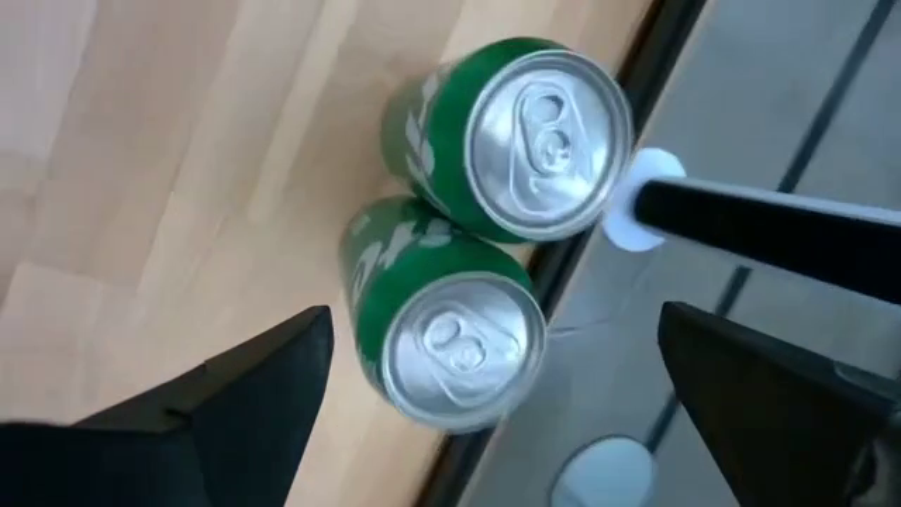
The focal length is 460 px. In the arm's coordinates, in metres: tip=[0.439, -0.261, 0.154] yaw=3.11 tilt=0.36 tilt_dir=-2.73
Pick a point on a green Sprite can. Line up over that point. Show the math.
Green Sprite can: pixel (445, 314)
Going straight down, the gripper lands at: (452, 296)
Error right in the picture ≈ -0.002 m
Error up in the picture ≈ -0.005 m
Picture right, in the arm's axes = (cos(yaw), sin(yaw)) = (cos(3.11), sin(3.11)) = (-1.000, 0.032)
Picture up, in the arm's axes = (-sin(yaw), cos(yaw)) = (-0.032, -1.000)
Move = error right × picture right + error up × picture up = -0.002 × (-1.000, 0.032) + (-0.005) × (-0.032, -1.000) = (0.002, 0.005) m
Target = tip + move = (0.439, -0.261) + (0.002, 0.005) = (0.441, -0.256) m
Length of the move = √(0.002² + 0.005²) = 0.005 m
Lined up already (within 0.02 m)? 0.005 < 0.02, so yes
